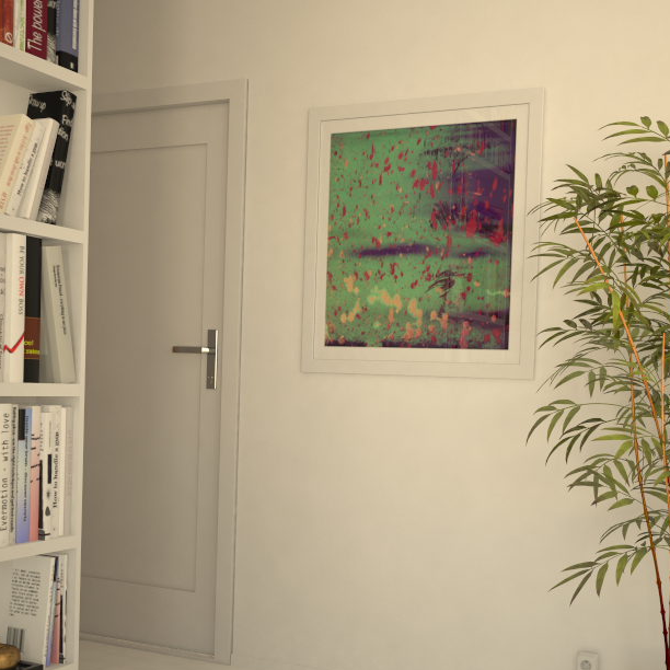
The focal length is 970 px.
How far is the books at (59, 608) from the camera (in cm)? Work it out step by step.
Endpoints: (62, 554), (57, 661)
Actual size ≈ 25.8 cm
Size in the image = √((62 - 57)² + (661 - 554)²) = 107 px
Distance = focal length · actual size / size in the image = 970 · 25.8 / 107 = 233.9 cm
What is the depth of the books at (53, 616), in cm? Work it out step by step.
Endpoints: (52, 555), (53, 663)
Actual size ≈ 25.3 cm
Size in the image = √((53 - 52)² + (663 - 555)²) = 108 px
Distance = focal length · actual size / size in the image = 970 · 25.3 / 108 = 227.2 cm
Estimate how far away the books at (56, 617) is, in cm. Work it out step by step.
Endpoints: (57, 555), (54, 663)
Actual size ≈ 25.9 cm
Size in the image = √((57 - 54)² + (663 - 555)²) = 108 px
Distance = focal length · actual size / size in the image = 970 · 25.9 / 108 = 232.6 cm
